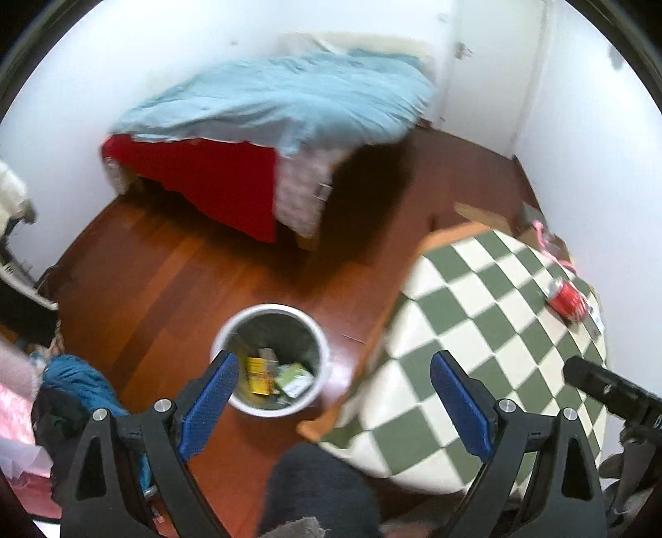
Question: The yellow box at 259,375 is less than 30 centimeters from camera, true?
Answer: no

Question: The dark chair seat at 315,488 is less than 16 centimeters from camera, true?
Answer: no

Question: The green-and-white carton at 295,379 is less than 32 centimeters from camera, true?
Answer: no

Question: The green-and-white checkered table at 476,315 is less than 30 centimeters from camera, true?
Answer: no

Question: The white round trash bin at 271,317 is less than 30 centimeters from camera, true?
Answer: no

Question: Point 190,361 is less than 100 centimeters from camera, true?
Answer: yes

